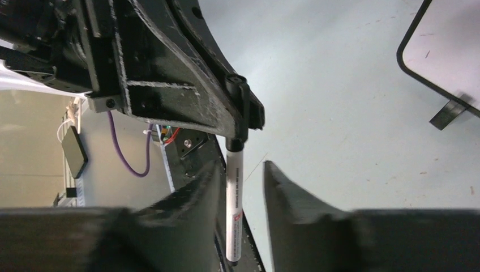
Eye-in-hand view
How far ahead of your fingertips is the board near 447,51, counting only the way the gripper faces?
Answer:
10.6 centimeters
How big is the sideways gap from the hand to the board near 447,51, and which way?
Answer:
17.6 centimeters right
